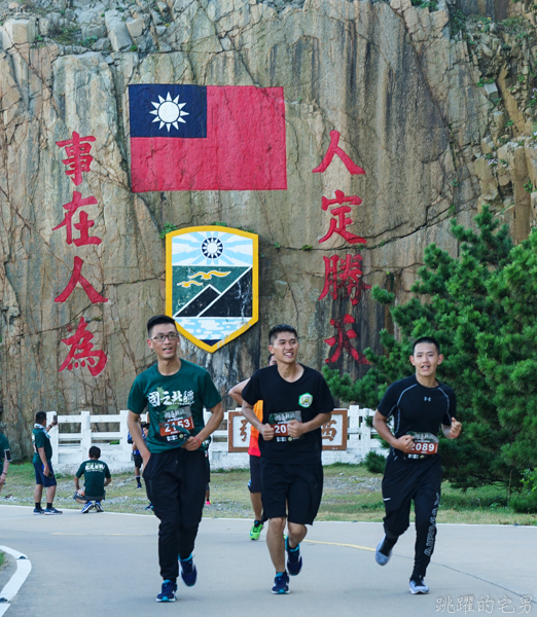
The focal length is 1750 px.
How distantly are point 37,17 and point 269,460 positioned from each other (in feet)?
109

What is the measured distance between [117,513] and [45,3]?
23288 millimetres

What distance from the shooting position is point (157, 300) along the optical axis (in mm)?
40250

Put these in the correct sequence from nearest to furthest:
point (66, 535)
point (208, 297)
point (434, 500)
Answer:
1. point (434, 500)
2. point (66, 535)
3. point (208, 297)

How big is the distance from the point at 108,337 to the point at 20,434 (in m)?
3.07

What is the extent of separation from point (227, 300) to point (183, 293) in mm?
1002

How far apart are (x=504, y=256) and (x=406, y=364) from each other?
241 centimetres

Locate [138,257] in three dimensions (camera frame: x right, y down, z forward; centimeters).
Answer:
(-301, -118, 4041)

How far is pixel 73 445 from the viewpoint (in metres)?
37.5

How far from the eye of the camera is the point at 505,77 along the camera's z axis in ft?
139

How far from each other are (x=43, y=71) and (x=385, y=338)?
755 inches

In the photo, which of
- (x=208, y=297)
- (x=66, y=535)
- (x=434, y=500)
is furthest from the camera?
(x=208, y=297)

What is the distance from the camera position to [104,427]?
40.2 metres

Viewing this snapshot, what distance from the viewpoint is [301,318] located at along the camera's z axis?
40187mm

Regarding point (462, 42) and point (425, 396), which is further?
point (462, 42)

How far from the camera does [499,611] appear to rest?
28.3ft

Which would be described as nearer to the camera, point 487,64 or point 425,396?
point 425,396

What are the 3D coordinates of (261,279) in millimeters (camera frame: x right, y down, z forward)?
(-154, -677, 40312)

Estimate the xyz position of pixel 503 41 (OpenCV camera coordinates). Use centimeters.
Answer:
(577, -655, 4284)

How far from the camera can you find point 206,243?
39.4m

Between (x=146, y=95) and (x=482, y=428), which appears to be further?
(x=146, y=95)

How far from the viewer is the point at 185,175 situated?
4037 cm

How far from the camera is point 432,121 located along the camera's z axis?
136 ft
